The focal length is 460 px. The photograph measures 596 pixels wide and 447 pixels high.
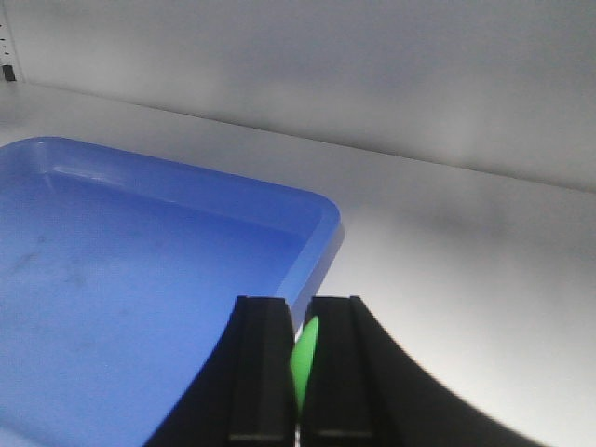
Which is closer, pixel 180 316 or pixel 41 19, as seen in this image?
pixel 180 316

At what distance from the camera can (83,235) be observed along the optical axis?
0.368 m

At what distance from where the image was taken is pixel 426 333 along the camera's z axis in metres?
0.295

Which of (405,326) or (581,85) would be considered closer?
(405,326)

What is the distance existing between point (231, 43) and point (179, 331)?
37.3cm

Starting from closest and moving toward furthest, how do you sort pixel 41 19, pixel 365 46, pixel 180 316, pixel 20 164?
pixel 180 316
pixel 20 164
pixel 365 46
pixel 41 19

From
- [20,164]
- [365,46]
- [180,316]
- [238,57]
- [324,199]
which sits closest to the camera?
[180,316]

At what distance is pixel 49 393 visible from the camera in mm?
246

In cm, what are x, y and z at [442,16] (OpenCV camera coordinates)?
(14.0, -18.3, 44.0)

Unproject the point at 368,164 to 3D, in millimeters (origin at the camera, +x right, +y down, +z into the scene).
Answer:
(78, -47, 498)

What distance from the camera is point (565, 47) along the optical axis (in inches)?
16.26

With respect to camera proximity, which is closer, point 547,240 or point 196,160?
point 547,240

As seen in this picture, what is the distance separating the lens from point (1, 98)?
2.094 ft

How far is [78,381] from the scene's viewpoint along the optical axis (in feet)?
0.827

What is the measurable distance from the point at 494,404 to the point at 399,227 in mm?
171

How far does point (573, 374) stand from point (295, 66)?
399 mm

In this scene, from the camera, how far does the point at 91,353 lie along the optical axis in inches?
10.58

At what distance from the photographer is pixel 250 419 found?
0.244 feet

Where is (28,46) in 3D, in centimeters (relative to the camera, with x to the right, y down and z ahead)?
(-38.8, -23.4, 66.7)

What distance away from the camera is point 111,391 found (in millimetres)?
248

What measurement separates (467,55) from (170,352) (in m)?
0.379

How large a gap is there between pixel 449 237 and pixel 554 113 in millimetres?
176

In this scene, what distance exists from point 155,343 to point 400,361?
0.732 feet
